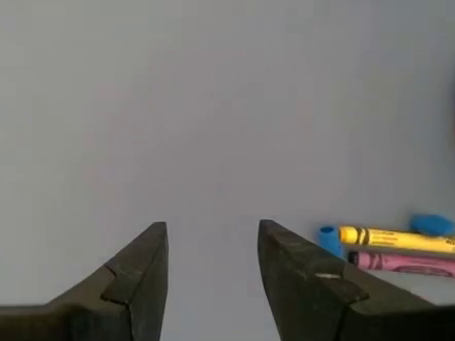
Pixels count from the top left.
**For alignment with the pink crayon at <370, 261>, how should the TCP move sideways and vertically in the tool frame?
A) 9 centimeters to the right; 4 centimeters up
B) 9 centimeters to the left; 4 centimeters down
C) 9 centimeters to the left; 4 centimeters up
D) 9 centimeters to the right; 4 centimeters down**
D

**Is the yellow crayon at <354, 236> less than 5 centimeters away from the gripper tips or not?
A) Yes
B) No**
B

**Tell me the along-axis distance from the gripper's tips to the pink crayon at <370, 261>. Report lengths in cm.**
5 centimeters

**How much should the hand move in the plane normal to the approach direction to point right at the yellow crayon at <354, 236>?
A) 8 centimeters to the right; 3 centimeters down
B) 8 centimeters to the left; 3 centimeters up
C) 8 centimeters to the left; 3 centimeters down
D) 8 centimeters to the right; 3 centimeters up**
A

